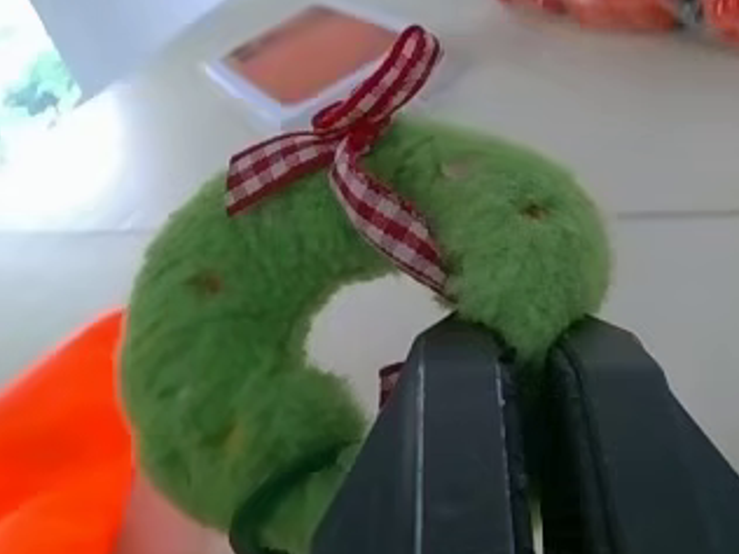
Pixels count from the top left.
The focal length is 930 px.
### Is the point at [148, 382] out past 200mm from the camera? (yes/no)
no

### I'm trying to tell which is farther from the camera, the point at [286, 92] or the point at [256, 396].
point at [286, 92]

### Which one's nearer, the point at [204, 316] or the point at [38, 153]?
point at [204, 316]

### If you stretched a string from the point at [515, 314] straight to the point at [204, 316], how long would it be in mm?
47

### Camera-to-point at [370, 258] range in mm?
114

